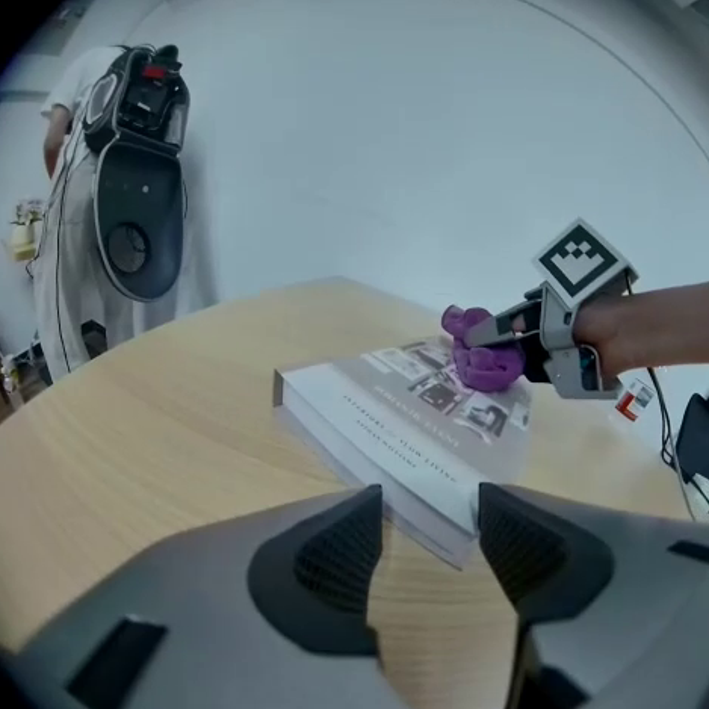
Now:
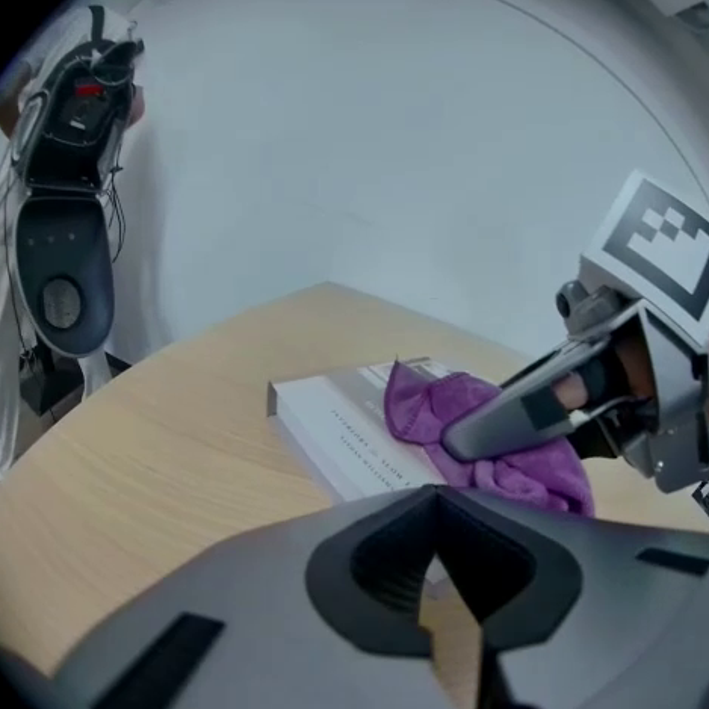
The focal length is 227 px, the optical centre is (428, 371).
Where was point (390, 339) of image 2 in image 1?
[393, 329]
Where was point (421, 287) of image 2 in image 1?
[430, 283]
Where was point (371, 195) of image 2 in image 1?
[381, 189]
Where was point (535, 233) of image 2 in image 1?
[551, 228]
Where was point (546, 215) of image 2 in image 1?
[562, 210]
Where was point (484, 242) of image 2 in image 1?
[497, 237]
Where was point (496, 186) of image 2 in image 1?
[510, 180]
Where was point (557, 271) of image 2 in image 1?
hidden
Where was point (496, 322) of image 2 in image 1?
hidden
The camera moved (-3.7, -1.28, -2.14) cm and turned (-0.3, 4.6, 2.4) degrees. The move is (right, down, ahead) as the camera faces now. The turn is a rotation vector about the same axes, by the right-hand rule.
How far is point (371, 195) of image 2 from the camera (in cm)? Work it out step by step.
Match in image 1: (381, 189)
Lens distortion: too large to triangulate
Depth by eye ≈ 59.6 cm
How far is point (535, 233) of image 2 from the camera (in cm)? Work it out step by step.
Match in image 1: (551, 228)
Lens distortion: too large to triangulate
Depth by eye ≈ 67.8 cm
